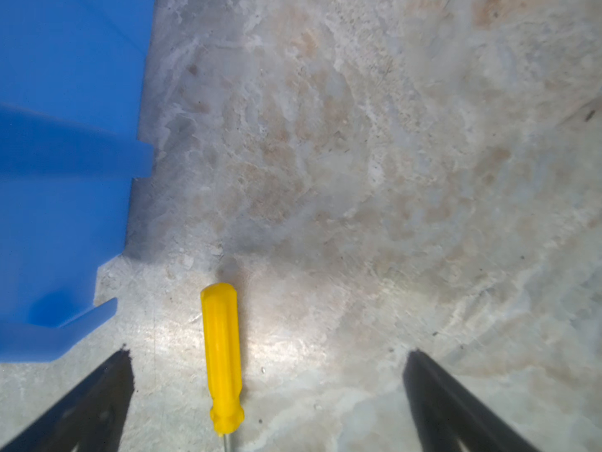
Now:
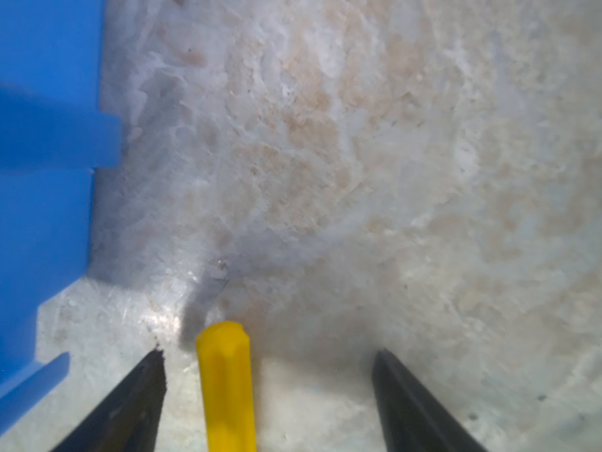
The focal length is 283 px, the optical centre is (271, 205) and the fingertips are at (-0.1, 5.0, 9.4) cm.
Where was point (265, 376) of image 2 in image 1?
[248, 324]
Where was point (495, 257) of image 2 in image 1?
[397, 237]
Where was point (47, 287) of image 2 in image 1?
[100, 255]
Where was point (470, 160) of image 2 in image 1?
[378, 174]
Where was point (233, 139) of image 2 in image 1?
[227, 159]
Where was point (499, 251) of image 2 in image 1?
[400, 233]
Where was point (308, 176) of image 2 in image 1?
[276, 184]
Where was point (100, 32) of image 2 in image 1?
[141, 89]
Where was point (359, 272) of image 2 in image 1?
[311, 248]
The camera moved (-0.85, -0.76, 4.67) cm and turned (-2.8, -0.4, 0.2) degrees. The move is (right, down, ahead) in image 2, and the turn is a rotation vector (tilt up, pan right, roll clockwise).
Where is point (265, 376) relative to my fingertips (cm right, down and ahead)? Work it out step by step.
Match in image 1: (248, 324)
Lens distortion: small
With the camera's turn undone = (248, 324) rotated by (2.8, 0.4, -0.2) degrees = (251, 308)
Parallax in y = 308 - 376 = -68 px
Pixels from centre = 308 - 205 = 103 px
Depth = (focal length · move down - pixels from centre · move ahead) / parallax = (283 · (-0.76) - 103 · 4.67) / (-68) = (-215.08 - 481.01) / (-68) = -696.09 / (-68) = 10.2 cm
Right of the camera ≈ -0.2 cm
Down from the camera ≈ 5.8 cm
From the fingertips = (right, down, depth) - fingertips = (-0.2, 5.8, 10.2) - (-0.1, 5.0, 9.4) = (-0.1, 0.8, 0.8) cm
Between the fingers? yes
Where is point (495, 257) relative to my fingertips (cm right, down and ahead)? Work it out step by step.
Match in image 1: (397, 237)
Lens distortion: small
With the camera's turn undone = (397, 237) rotated by (2.8, 0.4, -0.2) degrees = (399, 223)
Parallax in x = 399 - 495 = -96 px
Pixels from centre = 399 - 271 = 128 px
Depth = (focal length · move right - pixels from centre · move ahead) / parallax = (283 · (-0.85) - 128 · 4.67) / (-96) = (-240.55 - 597.76) / (-96) = -838.31 / (-96) = 8.7 cm
Right of the camera = (x - centre x) · depth / focal length = (495 - 271) · 8.7 / 283 = 6.9 cm
Down from the camera = (y - centre y) · depth / focal length = (257 - 205) · 8.7 / 283 = 1.6 cm
From the fingertips = (right, down, depth) - fingertips = (6.9, 1.6, 8.7) - (-0.1, 5.0, 9.4) = (7.0, -3.4, -0.7) cm
Between the fingers? no
